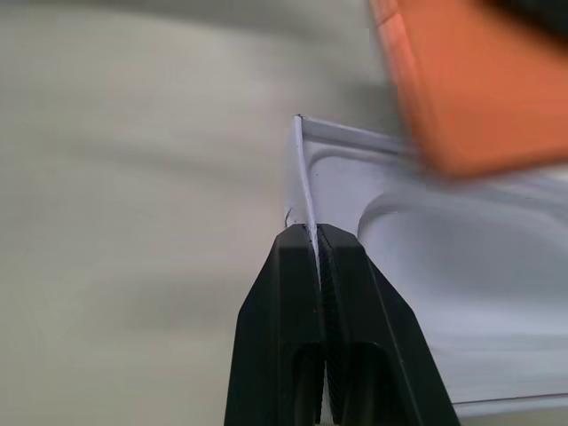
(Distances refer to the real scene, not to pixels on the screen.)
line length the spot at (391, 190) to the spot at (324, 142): 30 millimeters
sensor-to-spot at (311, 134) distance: 122 millimeters
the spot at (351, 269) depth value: 71 millimeters
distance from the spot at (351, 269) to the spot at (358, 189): 57 millimeters
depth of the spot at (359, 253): 76 millimeters
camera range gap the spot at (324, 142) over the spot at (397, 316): 60 millimeters
